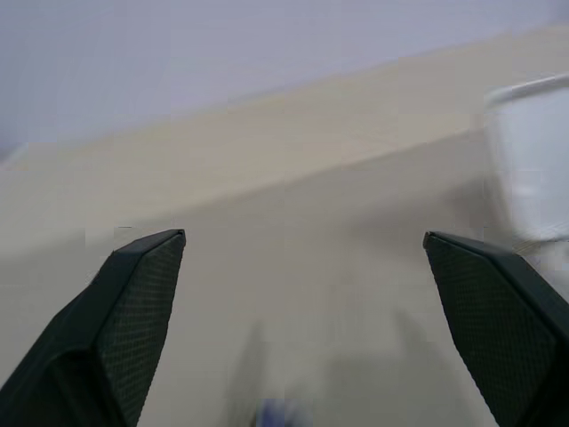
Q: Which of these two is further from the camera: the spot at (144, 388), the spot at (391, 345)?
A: The more distant is the spot at (391, 345).
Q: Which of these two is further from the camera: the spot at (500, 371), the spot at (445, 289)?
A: The more distant is the spot at (445, 289).
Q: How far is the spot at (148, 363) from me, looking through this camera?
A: Somewhere near 0.076 m.
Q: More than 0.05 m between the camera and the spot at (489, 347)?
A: yes
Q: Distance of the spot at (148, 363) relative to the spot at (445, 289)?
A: Straight line: 0.075 m.
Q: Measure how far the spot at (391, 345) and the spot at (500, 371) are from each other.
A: Around 0.083 m, point to point.
